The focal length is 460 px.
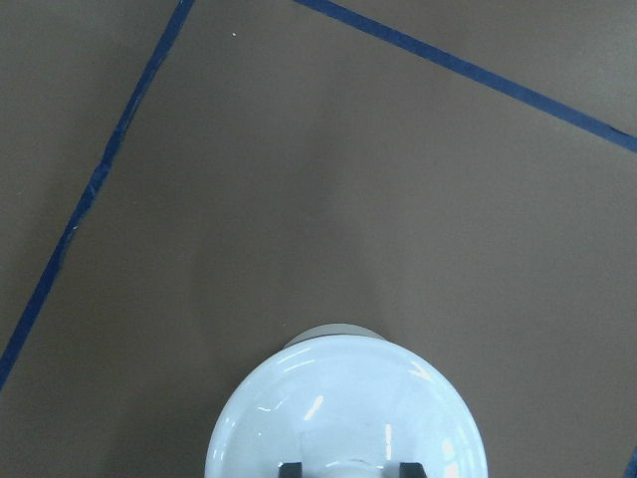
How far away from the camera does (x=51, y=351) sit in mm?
310

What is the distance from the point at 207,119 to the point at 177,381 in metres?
0.18

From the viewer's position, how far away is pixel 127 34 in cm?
32.2

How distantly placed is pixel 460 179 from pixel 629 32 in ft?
0.51

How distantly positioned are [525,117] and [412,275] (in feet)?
0.43

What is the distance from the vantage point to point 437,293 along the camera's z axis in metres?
0.31

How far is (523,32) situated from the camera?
314 millimetres

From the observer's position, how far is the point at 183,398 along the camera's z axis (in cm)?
30.7

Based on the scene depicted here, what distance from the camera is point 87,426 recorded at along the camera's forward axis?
0.31m

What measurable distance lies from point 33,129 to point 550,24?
0.36 m

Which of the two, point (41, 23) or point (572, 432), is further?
point (41, 23)

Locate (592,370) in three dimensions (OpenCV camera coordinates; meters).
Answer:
(0.179, 0.085, 0.301)

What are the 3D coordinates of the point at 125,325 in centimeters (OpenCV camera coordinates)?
(-12.9, 5.6, 31.0)

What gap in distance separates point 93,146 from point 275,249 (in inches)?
5.68

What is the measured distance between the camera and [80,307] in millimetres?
311

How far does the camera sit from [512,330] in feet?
1.00

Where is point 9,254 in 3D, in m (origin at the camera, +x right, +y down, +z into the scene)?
(-0.211, 0.009, 0.314)

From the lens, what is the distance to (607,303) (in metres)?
0.30

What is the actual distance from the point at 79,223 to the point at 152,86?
0.350ft
